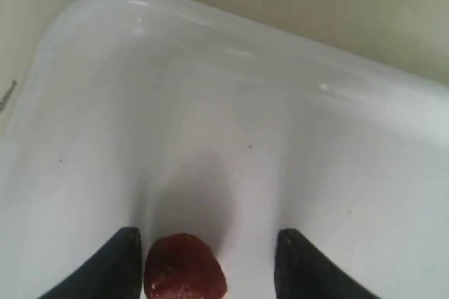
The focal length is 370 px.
right or left: the white tray at (172, 115) position relative to gripper in the photo?
left

Is the reddish date at (184, 279) at a distance of more than 1.2 inches from the gripper's fingertips, in a straight line?
no

To get the reddish date at (184, 279) onto the white tray at (172, 115), is the required image direction down or up?
up

